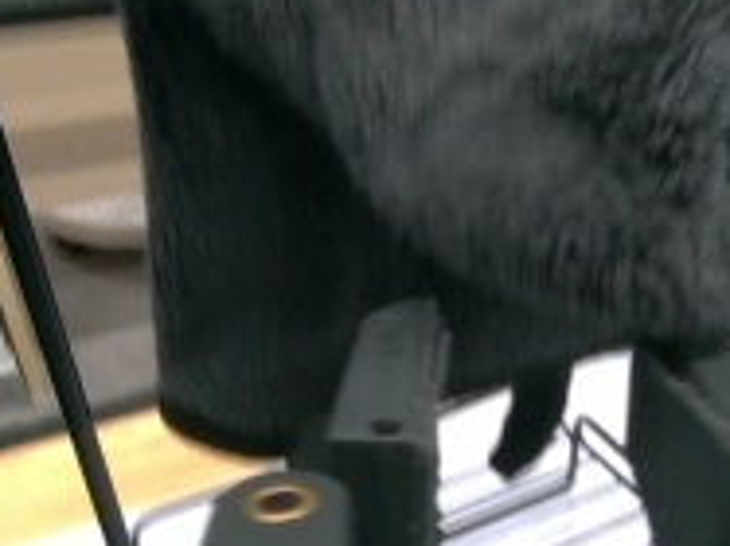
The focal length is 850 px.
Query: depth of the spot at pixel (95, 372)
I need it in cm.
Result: Close to 151.4 cm.
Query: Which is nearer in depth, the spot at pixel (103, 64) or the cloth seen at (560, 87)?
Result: It's the cloth seen at (560, 87).
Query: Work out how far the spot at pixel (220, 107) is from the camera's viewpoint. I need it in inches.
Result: It's roughly 4.6 in from the lens.
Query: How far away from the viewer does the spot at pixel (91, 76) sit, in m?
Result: The depth is 1.313 m.
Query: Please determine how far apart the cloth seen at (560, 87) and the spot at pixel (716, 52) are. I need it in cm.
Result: That's roughly 1.7 cm.
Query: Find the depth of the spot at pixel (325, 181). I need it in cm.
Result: 12.6 cm or so.
